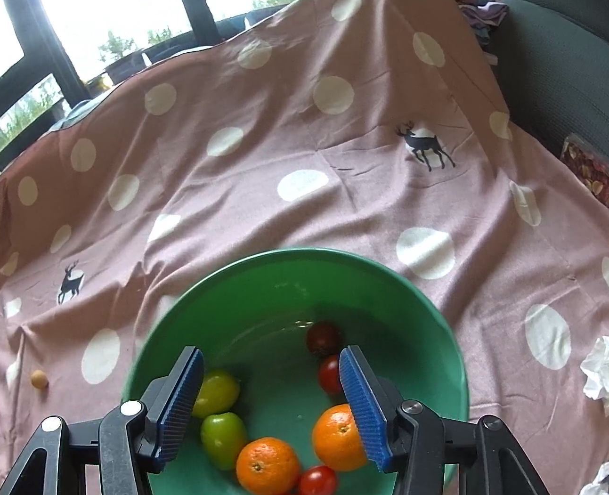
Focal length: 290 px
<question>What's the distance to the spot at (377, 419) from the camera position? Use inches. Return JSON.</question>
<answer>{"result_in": 3}</answer>
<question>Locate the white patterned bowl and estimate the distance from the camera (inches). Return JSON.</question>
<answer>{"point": null, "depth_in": null}</answer>
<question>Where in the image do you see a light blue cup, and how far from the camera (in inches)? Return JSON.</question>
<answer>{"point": null, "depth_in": null}</answer>
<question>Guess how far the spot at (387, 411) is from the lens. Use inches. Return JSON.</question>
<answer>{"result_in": 3}</answer>
